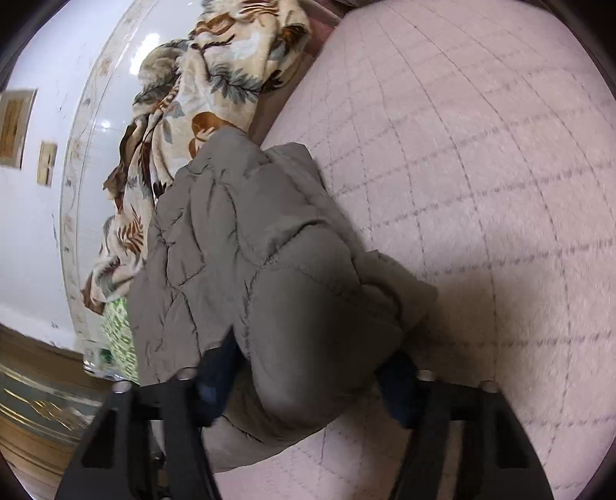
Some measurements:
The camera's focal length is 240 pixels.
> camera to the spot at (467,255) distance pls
The spot at (467,255) sits about 8.3 centimeters away.
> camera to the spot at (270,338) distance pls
The spot at (270,338) sits about 8.1 centimeters away.
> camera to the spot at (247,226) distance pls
The spot at (247,226) sits about 11.0 centimeters away.
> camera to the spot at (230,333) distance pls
The spot at (230,333) sits about 11.0 centimeters away.
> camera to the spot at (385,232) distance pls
The spot at (385,232) sits about 12.4 centimeters away.
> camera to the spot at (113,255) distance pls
The spot at (113,255) sits about 52.6 centimeters away.
